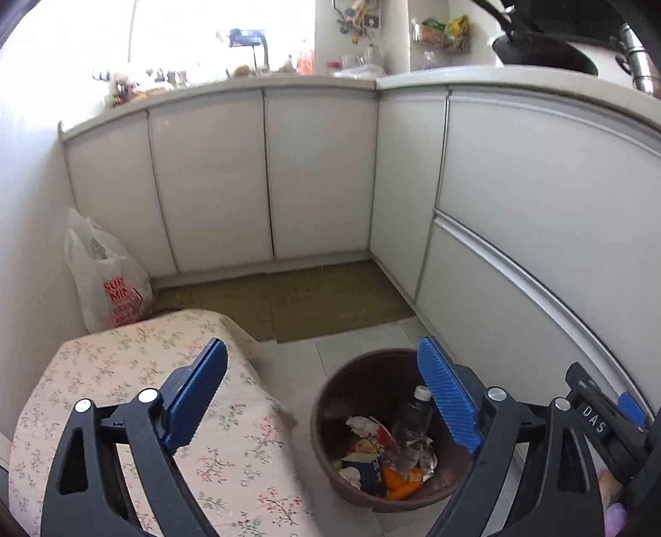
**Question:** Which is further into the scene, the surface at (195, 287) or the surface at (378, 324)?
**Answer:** The surface at (195, 287)

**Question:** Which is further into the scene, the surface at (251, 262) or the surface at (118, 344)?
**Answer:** The surface at (251, 262)

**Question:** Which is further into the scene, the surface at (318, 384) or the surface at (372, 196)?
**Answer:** The surface at (372, 196)

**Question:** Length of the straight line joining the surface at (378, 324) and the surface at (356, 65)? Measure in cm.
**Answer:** 123.2 centimetres

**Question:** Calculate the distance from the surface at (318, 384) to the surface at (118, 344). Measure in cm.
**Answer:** 51.5 centimetres

